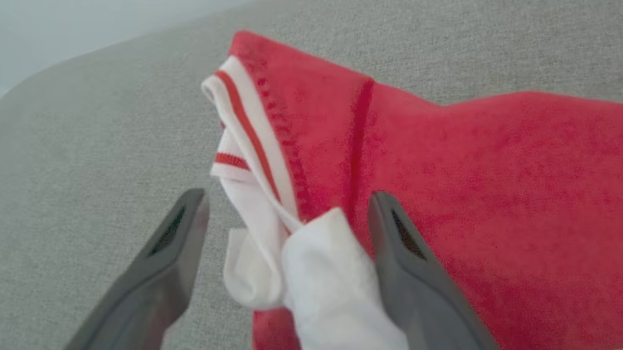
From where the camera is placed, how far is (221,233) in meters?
0.197

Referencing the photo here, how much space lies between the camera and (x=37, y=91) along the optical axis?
40.1cm

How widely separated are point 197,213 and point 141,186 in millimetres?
163

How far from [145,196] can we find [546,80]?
0.213 m

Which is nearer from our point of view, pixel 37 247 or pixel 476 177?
pixel 476 177

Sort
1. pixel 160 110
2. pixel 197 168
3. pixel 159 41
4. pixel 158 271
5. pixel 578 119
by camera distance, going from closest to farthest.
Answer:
pixel 158 271, pixel 578 119, pixel 197 168, pixel 160 110, pixel 159 41

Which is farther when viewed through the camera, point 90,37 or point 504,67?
point 90,37

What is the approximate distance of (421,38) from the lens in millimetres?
223

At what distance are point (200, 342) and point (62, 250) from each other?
12.4 cm

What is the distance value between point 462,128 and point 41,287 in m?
0.242

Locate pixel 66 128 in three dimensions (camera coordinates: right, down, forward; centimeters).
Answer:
(-20.1, -3.7, 32.2)

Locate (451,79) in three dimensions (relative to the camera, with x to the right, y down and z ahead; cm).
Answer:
(6.7, -4.6, 19.9)

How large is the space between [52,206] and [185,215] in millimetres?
229

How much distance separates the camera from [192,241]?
9.1 cm

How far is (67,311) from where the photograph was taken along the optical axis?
0.702ft

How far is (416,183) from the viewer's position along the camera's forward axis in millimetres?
159

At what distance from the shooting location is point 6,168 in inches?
13.08

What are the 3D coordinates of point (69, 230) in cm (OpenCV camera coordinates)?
(-15.1, 3.5, 24.8)

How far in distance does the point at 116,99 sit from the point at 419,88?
238mm

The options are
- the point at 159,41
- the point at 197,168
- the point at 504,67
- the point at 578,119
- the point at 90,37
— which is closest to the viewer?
the point at 578,119

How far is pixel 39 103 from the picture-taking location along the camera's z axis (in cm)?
38.0

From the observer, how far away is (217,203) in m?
0.206

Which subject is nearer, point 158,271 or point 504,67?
point 158,271
